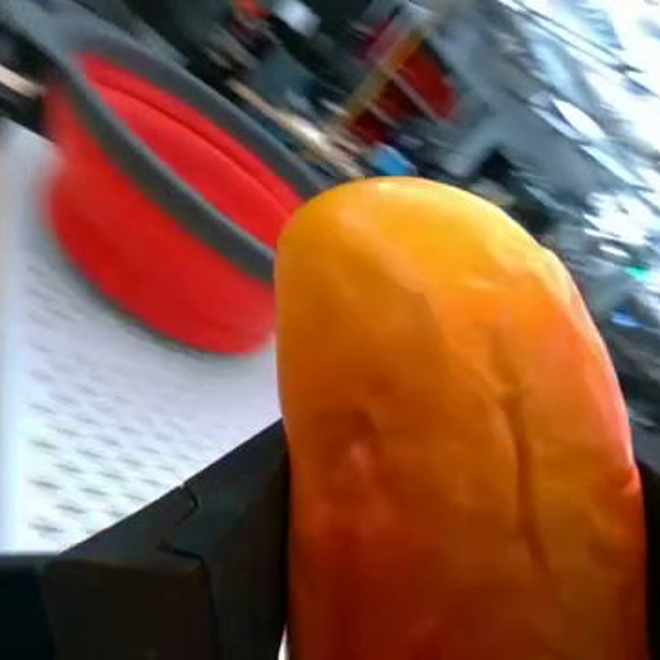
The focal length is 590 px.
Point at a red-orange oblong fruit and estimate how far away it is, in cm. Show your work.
Location: (455, 422)
Endpoints: (284, 424), (627, 416)
Span in pixels = sqrt((627 - 284)^2 + (424 - 416)^2) = 343 px
Real span ≈ 4.5 cm
Distance from the camera = focal length * real span / span in pixels = 590 * 4.5 / 343 = 7.7 cm
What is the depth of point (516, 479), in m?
0.070
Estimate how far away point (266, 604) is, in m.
0.078
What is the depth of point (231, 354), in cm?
30.2
